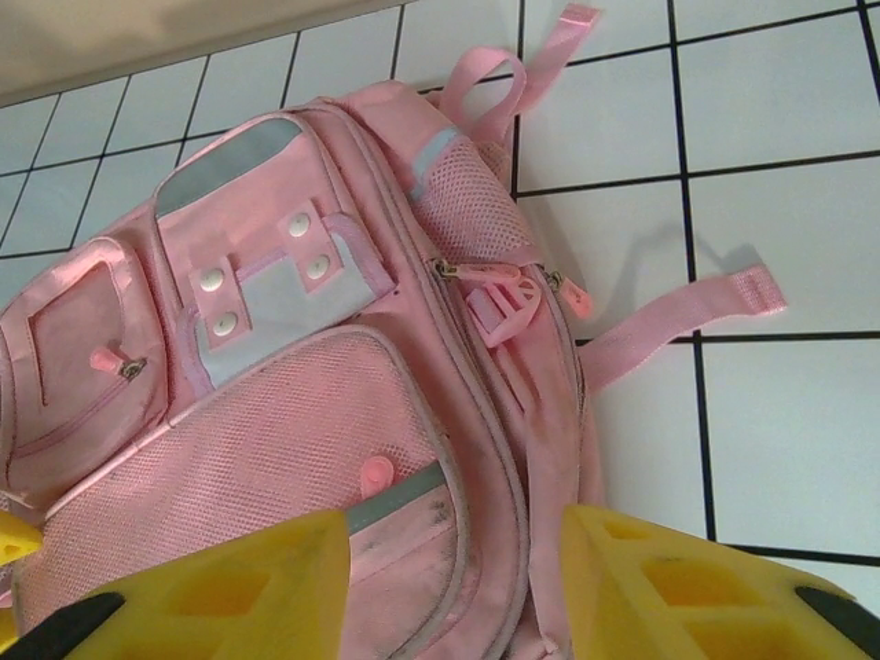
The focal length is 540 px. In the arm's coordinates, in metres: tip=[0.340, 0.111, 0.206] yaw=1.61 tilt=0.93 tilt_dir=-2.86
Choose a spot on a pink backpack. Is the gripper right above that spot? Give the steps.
Pink backpack: at (322, 323)
Where the gripper would land: (577, 564)
Offset right in the picture: about -0.106 m
Offset up in the picture: about 0.113 m
Picture right, in the arm's axes = (cos(yaw), sin(yaw)) = (cos(1.61), sin(1.61)) = (-0.039, 0.999)
Picture up, in the arm's axes = (-sin(yaw), cos(yaw)) = (-0.999, -0.039)
Move = offset right * picture right + offset up * picture up = -0.106 * (-0.039, 0.999) + 0.113 * (-0.999, -0.039) = (-0.109, -0.110) m
Target = tip + move = (0.340, 0.111) + (-0.109, -0.110) = (0.231, 0.001) m
Length of the move = sqrt((-0.109)^2 + (-0.110)^2) = 0.155 m
Lined up (within 0.02 m)? 0.155 >= 0.02, so no
